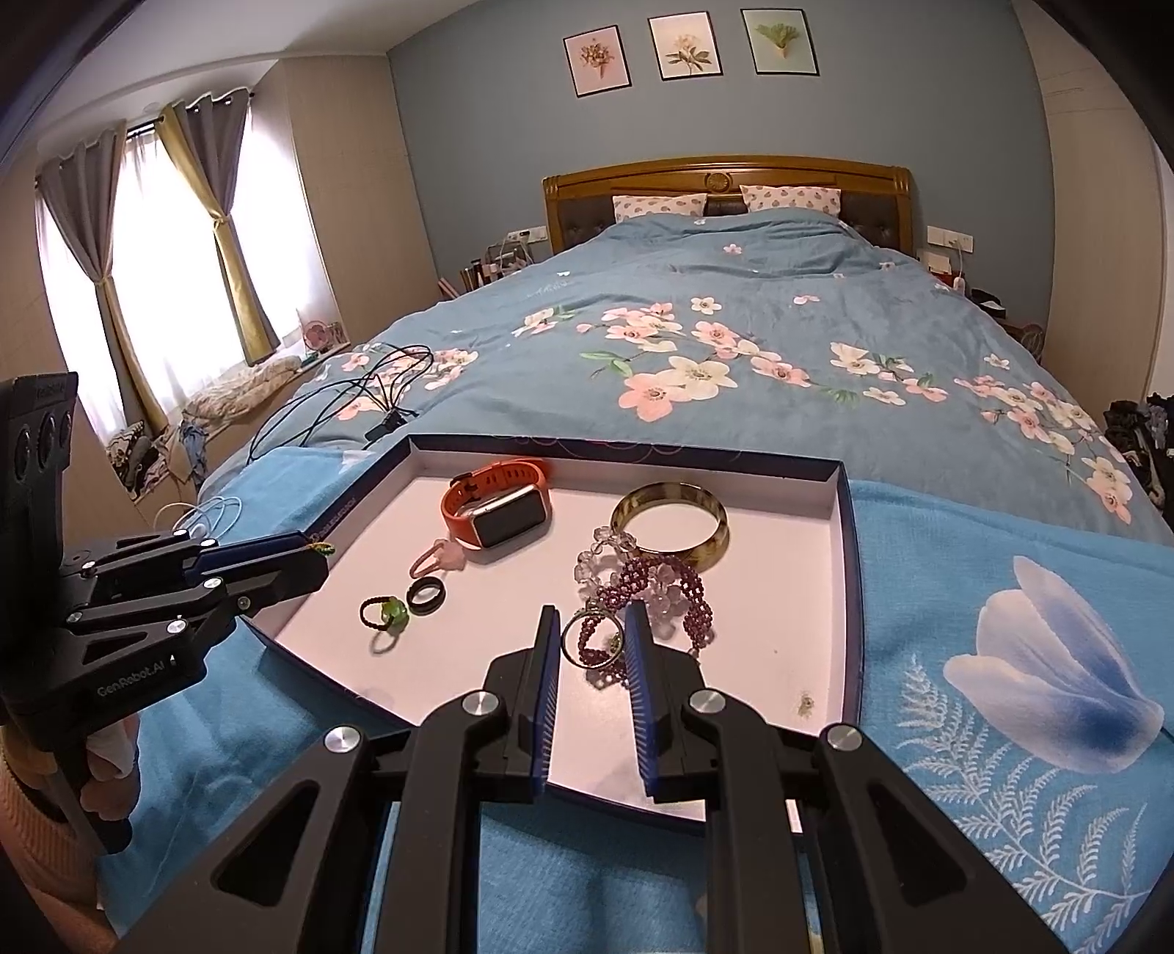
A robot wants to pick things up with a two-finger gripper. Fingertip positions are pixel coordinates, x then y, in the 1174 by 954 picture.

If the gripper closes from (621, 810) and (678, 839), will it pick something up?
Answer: No

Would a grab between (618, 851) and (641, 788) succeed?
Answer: Yes

